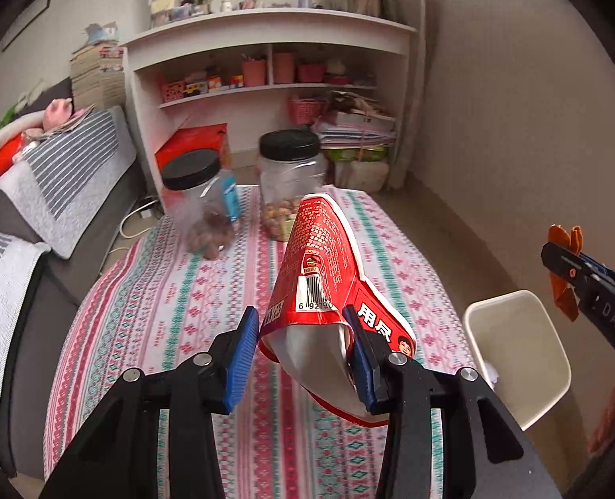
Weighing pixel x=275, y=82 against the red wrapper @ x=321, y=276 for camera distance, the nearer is the red wrapper @ x=321, y=276.
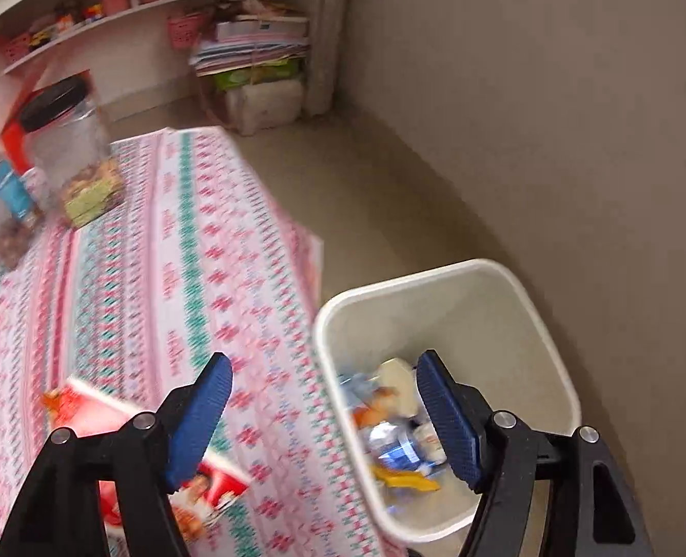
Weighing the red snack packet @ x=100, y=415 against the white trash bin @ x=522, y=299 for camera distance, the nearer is the red snack packet.
